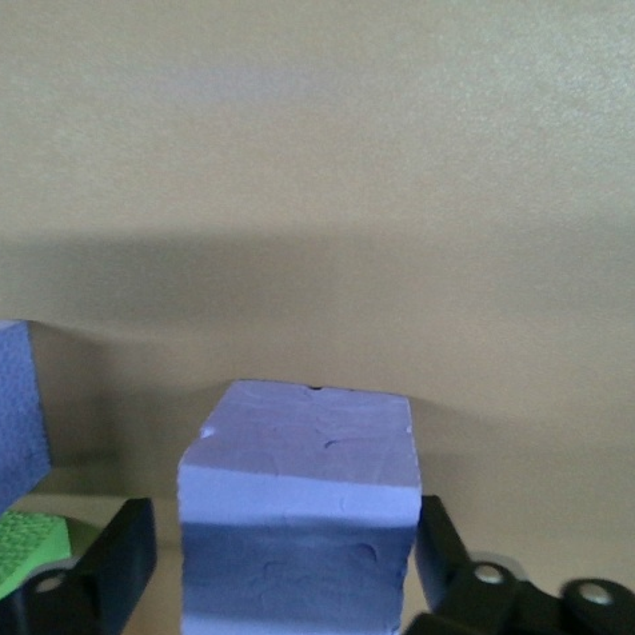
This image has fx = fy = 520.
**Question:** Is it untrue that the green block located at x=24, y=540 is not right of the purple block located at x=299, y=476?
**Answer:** No

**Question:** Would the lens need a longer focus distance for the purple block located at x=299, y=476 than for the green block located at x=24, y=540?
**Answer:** No

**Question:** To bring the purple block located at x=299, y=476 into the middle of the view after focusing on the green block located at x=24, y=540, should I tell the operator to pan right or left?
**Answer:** Right

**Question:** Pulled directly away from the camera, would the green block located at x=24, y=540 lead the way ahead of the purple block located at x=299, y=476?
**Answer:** Yes

